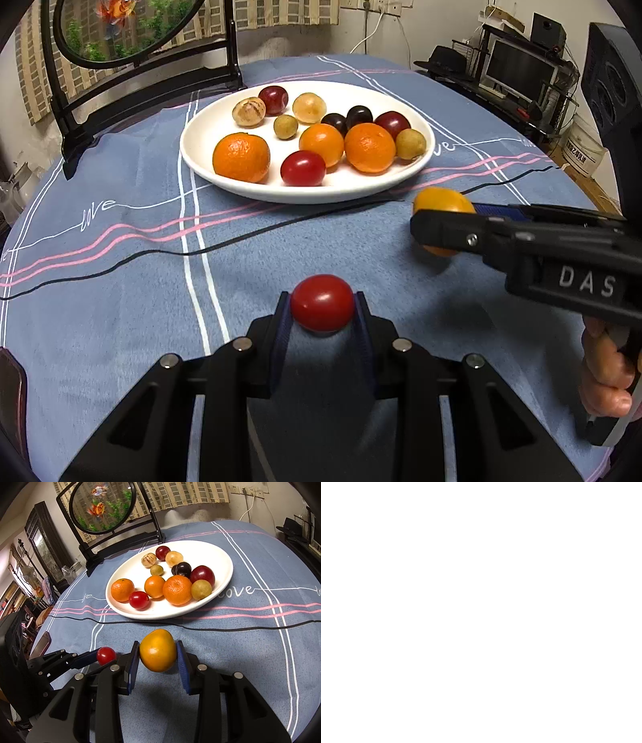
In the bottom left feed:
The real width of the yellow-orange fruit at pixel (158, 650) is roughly three centimetres.
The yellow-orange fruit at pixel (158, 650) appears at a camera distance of ten centimetres.
